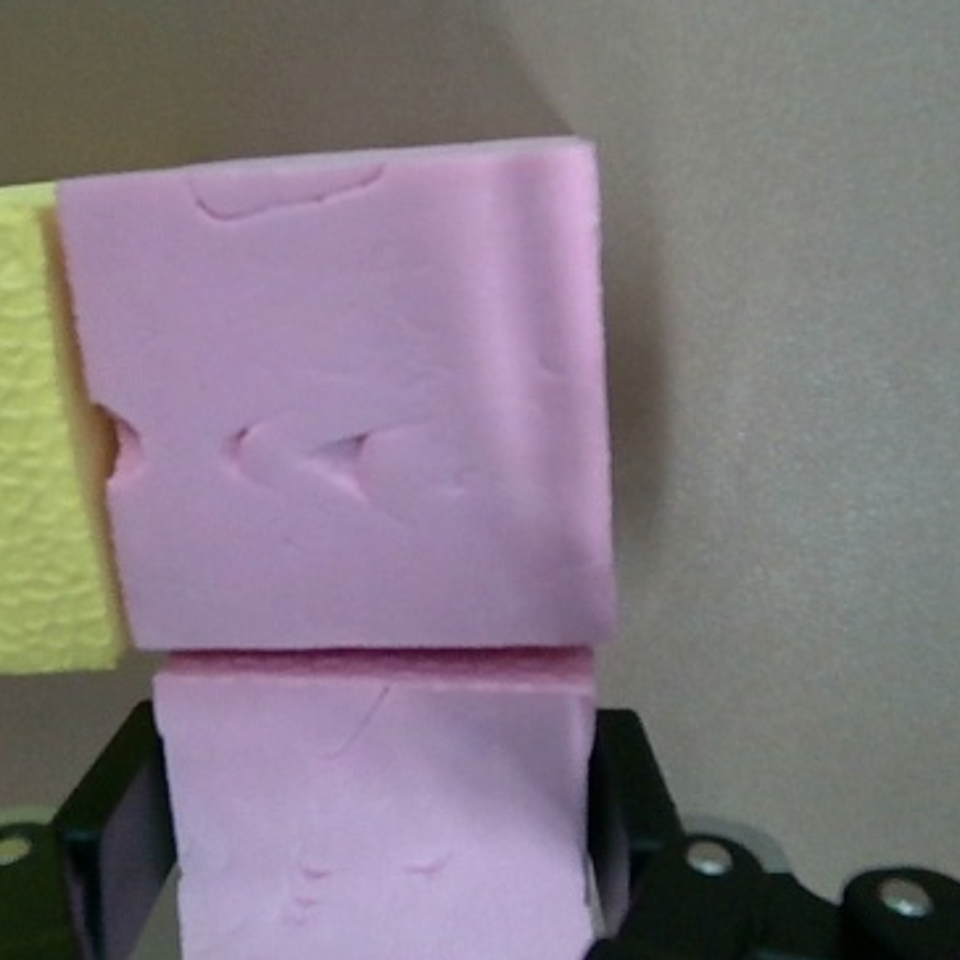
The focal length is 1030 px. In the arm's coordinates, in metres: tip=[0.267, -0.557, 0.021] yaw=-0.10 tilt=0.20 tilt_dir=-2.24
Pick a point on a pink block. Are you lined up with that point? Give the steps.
Pink block: pixel (367, 861)
Where the gripper would land: (387, 788)
Offset right in the picture ≈ 0.002 m
Offset up in the picture ≈ 0.008 m (as if seen from straight overhead; perspective puts the point's pixel below the landing spot)
Picture right, in the arm's axes = (cos(yaw), sin(yaw)) = (cos(-0.10), sin(-0.10)) = (0.995, -0.100)
Picture up, in the arm's axes = (-sin(yaw), cos(yaw)) = (0.100, 0.995)
Move = offset right × picture right + offset up × picture up = 0.002 × (0.995, -0.100) + 0.008 × (0.100, 0.995) = (0.003, 0.008) m
Target = tip + move = (0.267, -0.557) + (0.003, 0.008) = (0.270, -0.549) m
Distance to move = √(0.003² + 0.008²) = 0.009 m
Lined up (within 0.02 m)? 0.009 < 0.02, so yes
